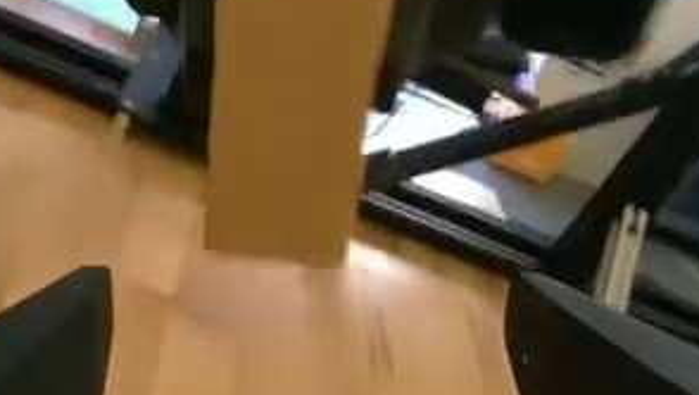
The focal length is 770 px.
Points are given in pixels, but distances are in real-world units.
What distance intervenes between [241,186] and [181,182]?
460 millimetres

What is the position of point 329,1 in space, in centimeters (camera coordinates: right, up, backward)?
(-0.4, 3.5, -13.6)

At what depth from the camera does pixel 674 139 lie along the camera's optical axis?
667 millimetres

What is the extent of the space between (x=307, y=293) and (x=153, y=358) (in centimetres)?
15.3

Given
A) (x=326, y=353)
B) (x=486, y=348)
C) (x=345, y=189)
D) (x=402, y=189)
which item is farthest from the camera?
(x=402, y=189)

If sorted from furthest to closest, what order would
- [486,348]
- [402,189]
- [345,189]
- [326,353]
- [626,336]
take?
[402,189], [486,348], [326,353], [345,189], [626,336]

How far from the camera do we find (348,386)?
0.509 meters

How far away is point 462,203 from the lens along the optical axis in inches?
30.09

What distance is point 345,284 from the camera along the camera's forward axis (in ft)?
1.976

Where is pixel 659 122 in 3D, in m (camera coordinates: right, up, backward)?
(0.248, 0.062, -0.663)

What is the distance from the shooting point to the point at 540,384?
10.0 cm

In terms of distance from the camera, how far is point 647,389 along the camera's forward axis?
7.9cm

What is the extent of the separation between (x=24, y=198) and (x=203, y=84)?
0.366m

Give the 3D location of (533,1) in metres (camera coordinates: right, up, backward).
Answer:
(0.053, 0.058, -0.232)

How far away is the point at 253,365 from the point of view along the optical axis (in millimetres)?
479

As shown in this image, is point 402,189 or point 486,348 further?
point 402,189

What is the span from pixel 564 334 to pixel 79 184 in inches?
19.29

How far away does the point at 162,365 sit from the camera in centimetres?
43.9

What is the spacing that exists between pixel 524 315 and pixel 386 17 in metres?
0.061

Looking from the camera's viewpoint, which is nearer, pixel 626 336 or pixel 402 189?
pixel 626 336

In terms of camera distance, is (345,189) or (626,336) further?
(345,189)

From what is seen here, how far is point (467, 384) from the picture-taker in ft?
1.889

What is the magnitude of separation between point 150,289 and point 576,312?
423 mm
